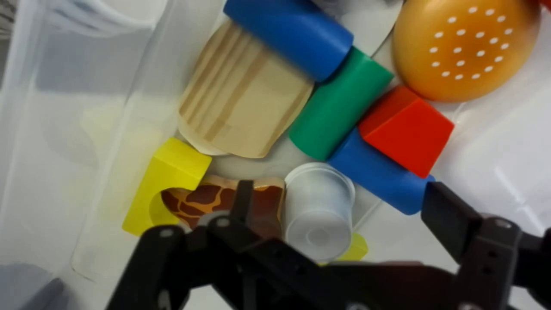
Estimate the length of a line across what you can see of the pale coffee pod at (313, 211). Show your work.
Real span ≈ 3.9 cm
Endpoints: (283, 210), (352, 214)
Span in the image = sqrt((352 - 283)^2 + (214 - 210)^2) = 69 px
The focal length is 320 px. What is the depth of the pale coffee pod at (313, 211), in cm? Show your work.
Depth = focal length * real span / span in the image = 320 * 3.9 / 69 = 18.1 cm
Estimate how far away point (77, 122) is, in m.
0.203
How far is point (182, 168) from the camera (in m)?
0.178
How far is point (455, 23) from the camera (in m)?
0.152
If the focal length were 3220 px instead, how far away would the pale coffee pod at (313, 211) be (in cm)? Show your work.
Depth = focal length * real span / span in the image = 3220 * 3.9 / 69 = 182.0 cm
